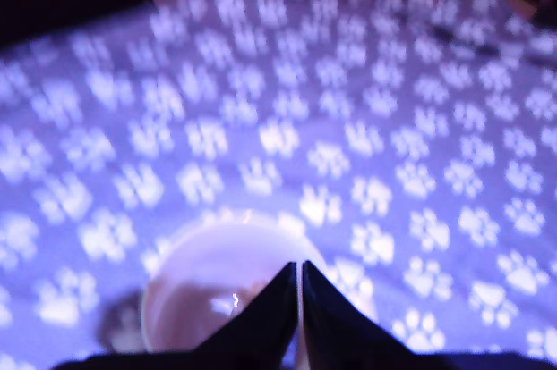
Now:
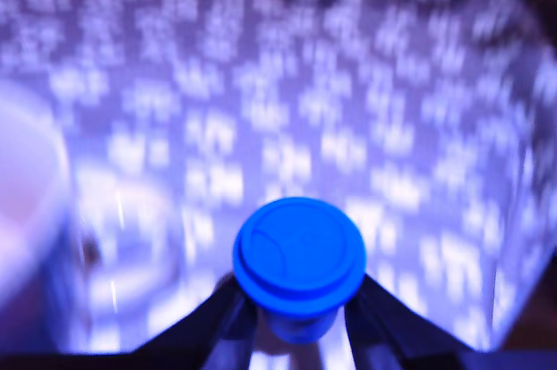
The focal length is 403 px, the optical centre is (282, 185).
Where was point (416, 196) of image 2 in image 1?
[534, 286]
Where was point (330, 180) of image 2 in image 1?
[463, 258]
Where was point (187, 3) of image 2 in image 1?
[358, 47]
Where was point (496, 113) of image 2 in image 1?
out of view
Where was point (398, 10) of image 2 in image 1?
[556, 72]
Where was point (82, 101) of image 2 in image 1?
[281, 155]
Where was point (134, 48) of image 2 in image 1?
[316, 101]
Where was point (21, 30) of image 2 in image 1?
[235, 76]
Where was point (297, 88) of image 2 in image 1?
[445, 156]
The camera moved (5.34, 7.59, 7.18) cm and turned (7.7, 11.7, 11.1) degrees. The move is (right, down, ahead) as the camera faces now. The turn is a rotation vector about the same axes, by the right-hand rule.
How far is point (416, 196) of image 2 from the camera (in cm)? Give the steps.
Same point in image 1: (534, 286)
Lens distortion: small
With the camera's turn undone = (534, 286) rotated by (-7.7, -11.7, -11.1) degrees = (456, 292)
Shift in y = 292 - 196 = 96 px
Pixels from centre = 292 - 185 = 107 px
Depth = (focal length × move down - pixels from centre × move ahead) / shift = (403 × 7.59 - 107 × 7.18) / 96 = (3058.77 - 768.26) / 96 = 2290.51 / 96 = 23.9 cm
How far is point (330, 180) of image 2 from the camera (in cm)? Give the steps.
Same point in image 1: (463, 258)
Lens distortion: small
With the camera's turn undone = (463, 258) rotated by (-7.7, -11.7, -11.1) degrees = (390, 281)
Shift in y = 281 - 180 = 101 px
Pixels from centre = 281 - 185 = 96 px
Depth = (focal length × move down - pixels from centre × move ahead) / shift = (403 × 7.59 - 96 × 7.18) / 101 = (3058.77 - 689.28) / 101 = 2369.49 / 101 = 23.5 cm
